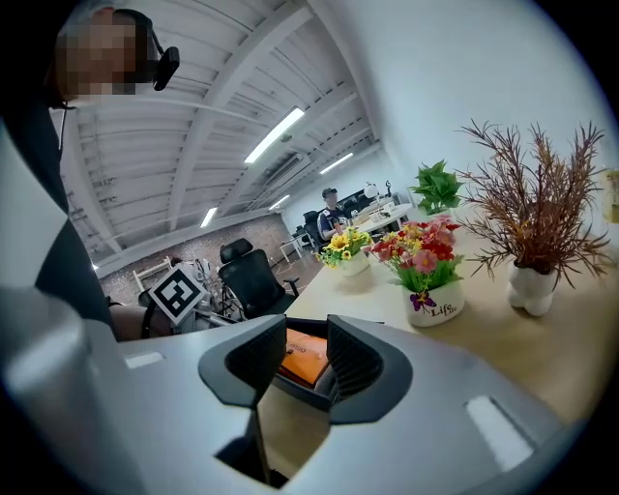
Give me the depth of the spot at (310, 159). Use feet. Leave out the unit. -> 14.0
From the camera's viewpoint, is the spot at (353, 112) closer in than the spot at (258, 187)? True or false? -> true
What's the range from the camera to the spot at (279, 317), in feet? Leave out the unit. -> 0.3
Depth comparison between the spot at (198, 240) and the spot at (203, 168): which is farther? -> spot at (198, 240)
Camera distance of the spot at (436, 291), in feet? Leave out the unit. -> 0.6
